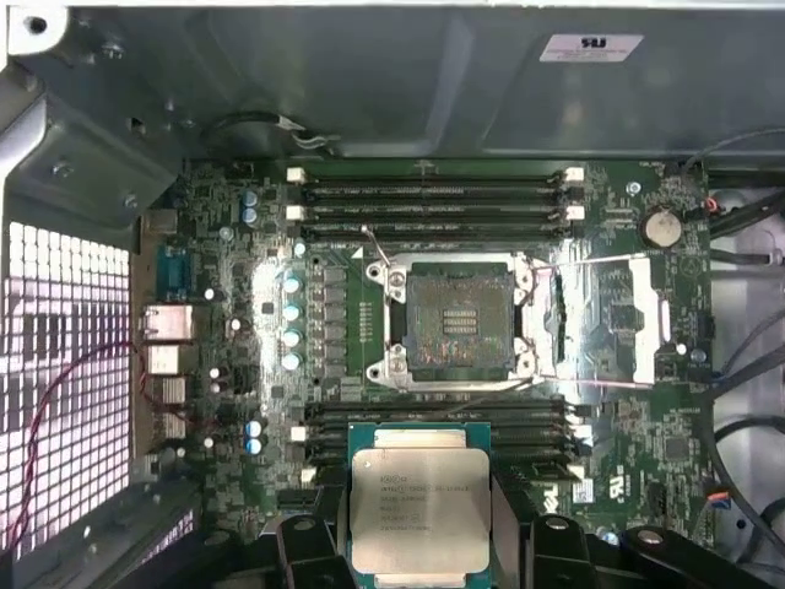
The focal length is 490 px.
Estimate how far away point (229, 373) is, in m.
0.27
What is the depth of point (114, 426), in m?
0.22
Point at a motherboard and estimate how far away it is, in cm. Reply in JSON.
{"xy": [524, 297], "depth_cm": 26.9}
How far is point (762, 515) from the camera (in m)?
0.26
